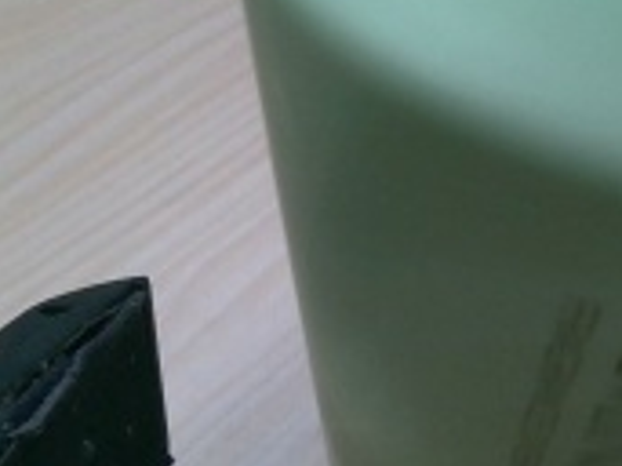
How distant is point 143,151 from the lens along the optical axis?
30.1 cm

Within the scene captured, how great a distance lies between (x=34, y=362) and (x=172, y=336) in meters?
0.175

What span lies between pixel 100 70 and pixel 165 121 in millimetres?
40

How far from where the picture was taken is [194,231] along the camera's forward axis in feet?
0.905

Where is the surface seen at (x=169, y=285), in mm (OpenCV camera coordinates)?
(-43, 17, 263)

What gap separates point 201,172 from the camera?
292 millimetres

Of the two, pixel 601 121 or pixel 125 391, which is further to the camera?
pixel 125 391

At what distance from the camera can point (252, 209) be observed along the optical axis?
27.9 centimetres

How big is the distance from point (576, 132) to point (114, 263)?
232mm

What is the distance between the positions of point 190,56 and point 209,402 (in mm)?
154

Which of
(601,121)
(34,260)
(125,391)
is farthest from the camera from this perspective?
(34,260)

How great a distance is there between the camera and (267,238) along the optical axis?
271 mm

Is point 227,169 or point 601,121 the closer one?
point 601,121

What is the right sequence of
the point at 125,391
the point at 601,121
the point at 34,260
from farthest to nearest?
the point at 34,260
the point at 125,391
the point at 601,121

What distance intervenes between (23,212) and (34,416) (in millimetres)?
226

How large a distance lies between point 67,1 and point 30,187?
10.3 cm

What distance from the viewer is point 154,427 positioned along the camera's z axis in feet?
0.306

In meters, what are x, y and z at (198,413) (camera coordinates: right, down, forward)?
(-0.031, 0.052, 0.234)

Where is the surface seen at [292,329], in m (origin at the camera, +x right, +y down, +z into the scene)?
(-0.005, 0.030, 0.248)

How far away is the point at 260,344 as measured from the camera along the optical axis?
24.6 centimetres

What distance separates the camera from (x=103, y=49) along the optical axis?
0.338 metres

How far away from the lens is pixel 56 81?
32.7 cm

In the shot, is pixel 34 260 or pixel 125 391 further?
pixel 34 260
